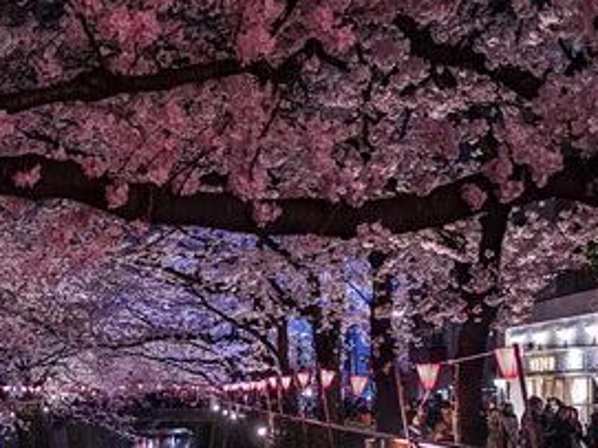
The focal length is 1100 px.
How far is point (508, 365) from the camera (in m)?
11.555
